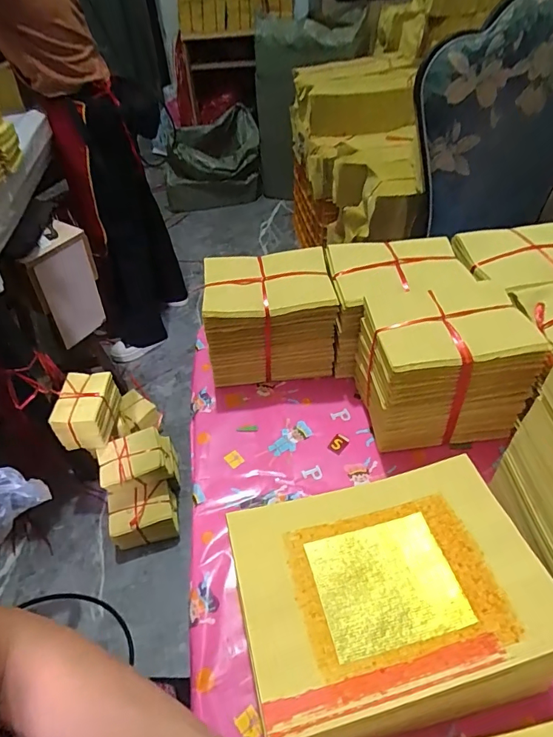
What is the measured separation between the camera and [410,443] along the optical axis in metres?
0.513

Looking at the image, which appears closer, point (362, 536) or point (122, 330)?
point (362, 536)

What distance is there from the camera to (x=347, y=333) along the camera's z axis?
0.544 m

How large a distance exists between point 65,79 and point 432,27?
137.4 centimetres

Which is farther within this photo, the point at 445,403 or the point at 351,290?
the point at 351,290

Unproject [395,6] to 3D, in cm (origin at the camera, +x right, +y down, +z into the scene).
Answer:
(47.9, -145.4, 178.3)

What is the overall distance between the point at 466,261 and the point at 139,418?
1074 millimetres

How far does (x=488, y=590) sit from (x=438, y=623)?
47 millimetres

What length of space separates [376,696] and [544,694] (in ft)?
0.547

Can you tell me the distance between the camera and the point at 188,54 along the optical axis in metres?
2.147

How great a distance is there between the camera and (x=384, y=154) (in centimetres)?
135.2

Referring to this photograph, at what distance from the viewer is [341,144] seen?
152.4 centimetres

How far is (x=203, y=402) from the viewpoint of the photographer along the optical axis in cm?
58.9

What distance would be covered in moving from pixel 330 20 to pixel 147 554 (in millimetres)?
2309

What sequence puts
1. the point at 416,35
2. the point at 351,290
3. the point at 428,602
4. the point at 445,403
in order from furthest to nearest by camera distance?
1. the point at 416,35
2. the point at 351,290
3. the point at 445,403
4. the point at 428,602

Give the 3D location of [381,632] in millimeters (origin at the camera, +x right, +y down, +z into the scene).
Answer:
(77, 194, 326)

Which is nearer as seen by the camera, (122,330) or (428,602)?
(428,602)

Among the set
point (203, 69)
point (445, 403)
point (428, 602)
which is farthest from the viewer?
point (203, 69)

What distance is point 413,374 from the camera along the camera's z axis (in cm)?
43.0

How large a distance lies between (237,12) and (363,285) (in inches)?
87.56

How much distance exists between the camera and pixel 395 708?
294 millimetres

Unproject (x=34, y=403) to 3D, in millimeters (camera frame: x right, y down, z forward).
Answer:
(-581, 84, 1066)

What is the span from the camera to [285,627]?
0.324 metres
